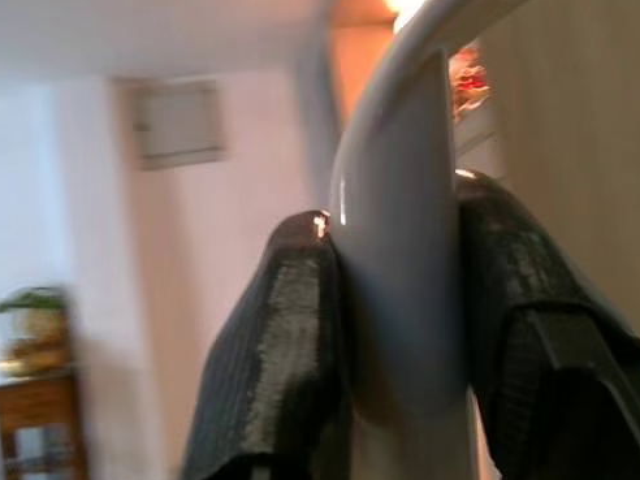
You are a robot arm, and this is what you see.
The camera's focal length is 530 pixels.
Operator: What is the Euclidean distance between the spot at pixel 392,107 and the spot at pixel 406,39, in millimeters?
Robot: 9 millimetres
Operator: Camera distance of the spot at pixel 507,107?
A. 870 millimetres
B. 1563 millimetres
C. 485 millimetres
D. 2807 millimetres
Robot: A. 870 millimetres
Operator: what is distance of the spot at pixel 383,394 to the camera
A. 160 millimetres
B. 643 millimetres
C. 321 millimetres
D. 80 millimetres
Robot: D. 80 millimetres
Operator: how far apart the spot at pixel 364,119 and the spot at pixel 345,221
A. 30 millimetres
B. 15 millimetres
Robot: B. 15 millimetres
Operator: Checking: how far is the spot at pixel 364,119 from my camera right now?
A. 50 millimetres
B. 71 millimetres
Robot: B. 71 millimetres
Operator: Give the depth of the spot at pixel 392,107 relative to the camera.
A. 33 millimetres
B. 68 millimetres
C. 142 millimetres
Robot: B. 68 millimetres
Operator: Guess how far the spot at pixel 370,243 is from the lens.
A. 46 millimetres
B. 74 millimetres
Robot: B. 74 millimetres
Operator: depth of the spot at pixel 406,39
A. 45 millimetres
B. 22 millimetres
C. 31 millimetres
D. 65 millimetres
Robot: D. 65 millimetres
